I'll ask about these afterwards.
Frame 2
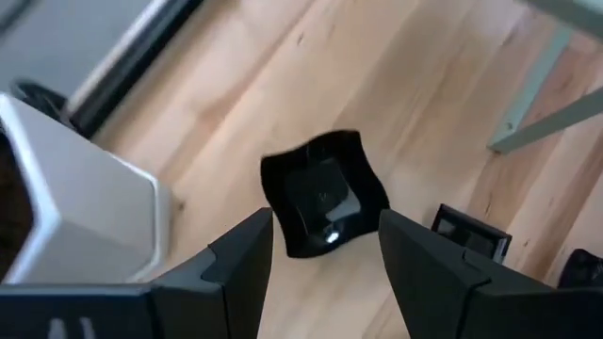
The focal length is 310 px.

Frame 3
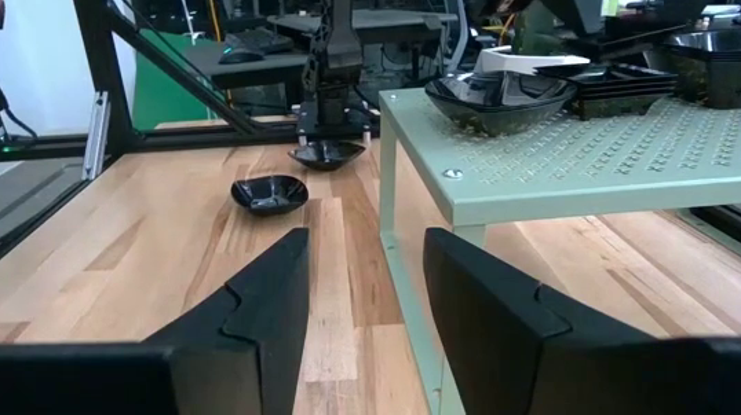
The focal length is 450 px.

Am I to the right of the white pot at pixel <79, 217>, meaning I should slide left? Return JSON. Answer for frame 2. {"result": true}
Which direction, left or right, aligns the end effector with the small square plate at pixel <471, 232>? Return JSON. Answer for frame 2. {"result": "right"}
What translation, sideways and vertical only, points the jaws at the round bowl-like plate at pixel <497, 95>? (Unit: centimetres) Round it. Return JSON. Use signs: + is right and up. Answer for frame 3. {"right_cm": 9, "up_cm": 0}
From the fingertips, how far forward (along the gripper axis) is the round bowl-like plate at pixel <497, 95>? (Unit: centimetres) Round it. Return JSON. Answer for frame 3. {"result_cm": 18}
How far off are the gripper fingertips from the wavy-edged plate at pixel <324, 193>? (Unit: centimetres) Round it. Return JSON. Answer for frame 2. {"result_cm": 16}
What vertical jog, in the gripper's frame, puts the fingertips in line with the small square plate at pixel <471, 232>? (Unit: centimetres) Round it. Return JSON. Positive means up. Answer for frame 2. {"up_cm": -8}
